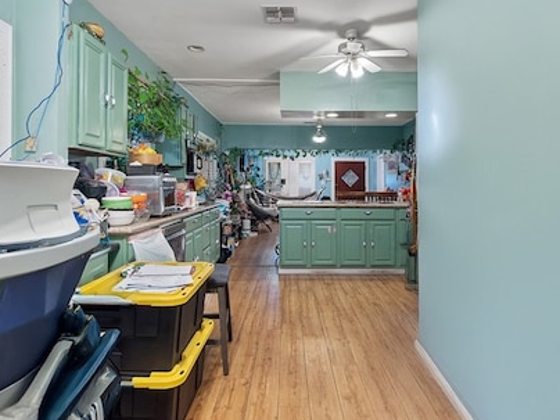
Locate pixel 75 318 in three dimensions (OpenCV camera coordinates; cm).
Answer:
(-54, 28, 103)

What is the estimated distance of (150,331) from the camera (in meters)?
1.65

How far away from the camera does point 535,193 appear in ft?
4.10

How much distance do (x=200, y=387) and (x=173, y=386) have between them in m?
0.59

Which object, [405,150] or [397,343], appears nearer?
[397,343]

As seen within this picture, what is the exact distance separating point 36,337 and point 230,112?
22.1 feet

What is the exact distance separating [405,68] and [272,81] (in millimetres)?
1767

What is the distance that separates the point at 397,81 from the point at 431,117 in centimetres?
266

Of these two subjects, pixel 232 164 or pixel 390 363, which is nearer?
pixel 390 363

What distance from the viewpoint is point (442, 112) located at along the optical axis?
80.1 inches

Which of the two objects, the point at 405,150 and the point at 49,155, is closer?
the point at 49,155

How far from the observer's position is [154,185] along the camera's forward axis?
10.6 feet

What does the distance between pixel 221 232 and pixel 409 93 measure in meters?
3.29

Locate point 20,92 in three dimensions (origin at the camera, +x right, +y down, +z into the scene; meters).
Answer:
(-1.56, -0.72, 2.23)

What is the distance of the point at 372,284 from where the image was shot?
14.2ft

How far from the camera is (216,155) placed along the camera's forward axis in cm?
760

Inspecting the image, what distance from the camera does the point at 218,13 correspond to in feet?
10.1

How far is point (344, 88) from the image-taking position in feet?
15.0

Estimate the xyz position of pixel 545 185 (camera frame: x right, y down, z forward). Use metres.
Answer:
(0.89, -0.09, 1.19)

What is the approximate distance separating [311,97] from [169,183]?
213cm

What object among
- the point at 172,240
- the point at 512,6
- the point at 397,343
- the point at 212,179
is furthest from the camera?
the point at 212,179

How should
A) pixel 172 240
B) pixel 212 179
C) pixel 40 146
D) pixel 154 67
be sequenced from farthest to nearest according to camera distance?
1. pixel 212 179
2. pixel 154 67
3. pixel 172 240
4. pixel 40 146

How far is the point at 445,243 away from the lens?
2.10 metres
